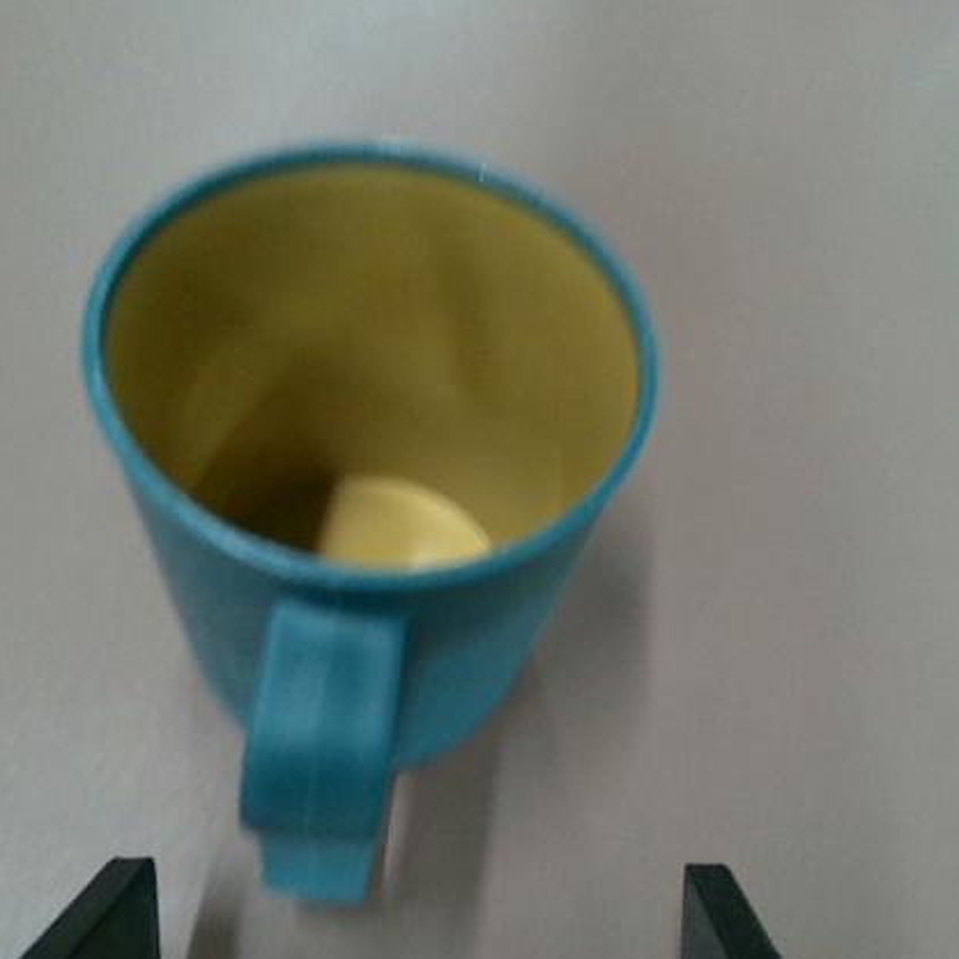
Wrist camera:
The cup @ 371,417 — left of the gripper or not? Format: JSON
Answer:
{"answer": true}
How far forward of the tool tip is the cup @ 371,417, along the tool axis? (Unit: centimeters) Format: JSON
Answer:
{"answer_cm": 4.8}
